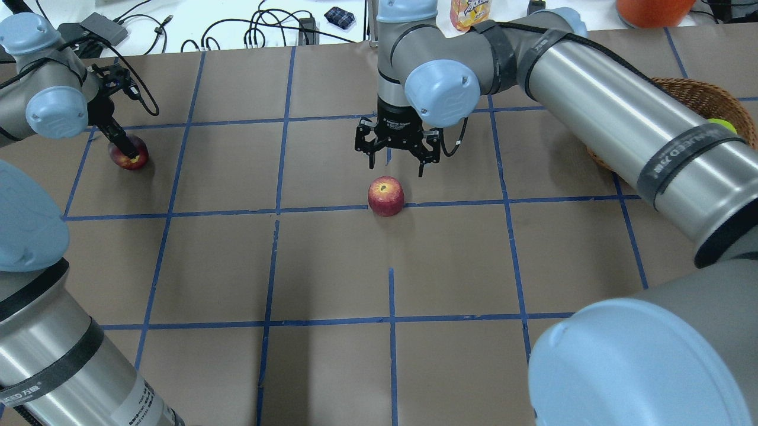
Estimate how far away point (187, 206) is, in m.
0.909
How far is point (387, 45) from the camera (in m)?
0.526
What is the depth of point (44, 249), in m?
0.348
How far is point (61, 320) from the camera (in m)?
0.379
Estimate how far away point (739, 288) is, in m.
0.217
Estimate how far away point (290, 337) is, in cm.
78.0
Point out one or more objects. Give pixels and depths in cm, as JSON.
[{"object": "orange cylindrical container", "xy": [645, 14], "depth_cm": 110.0}, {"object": "black cables on desk", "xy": [269, 28], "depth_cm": 123.0}, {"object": "dark blue checkered pouch", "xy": [341, 18], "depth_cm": 121.1}]
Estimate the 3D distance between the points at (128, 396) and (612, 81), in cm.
56.3
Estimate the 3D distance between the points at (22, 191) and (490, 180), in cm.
77.1
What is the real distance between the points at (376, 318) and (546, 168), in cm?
48.7
